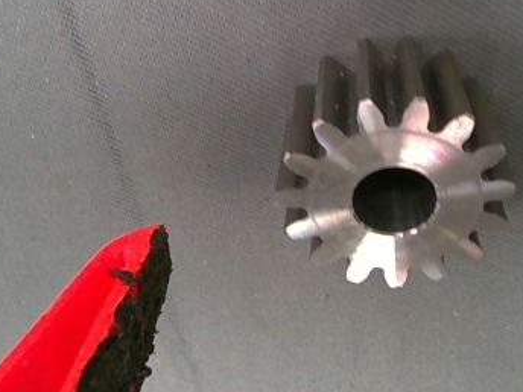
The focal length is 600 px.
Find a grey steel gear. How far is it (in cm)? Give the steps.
Position in the image: (389, 184)
Edge pixels: (279, 192), (497, 133)
Size in pixels = √((497 - 279)² + (192 - 133)²) = 226 px
Physical size ≈ 4.0 cm
Distance = focal length × physical size / size in pixels = 600 × 4.0 / 226 = 10.6 cm
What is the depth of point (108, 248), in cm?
8.7
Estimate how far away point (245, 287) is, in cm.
15.4
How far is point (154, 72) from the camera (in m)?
0.123
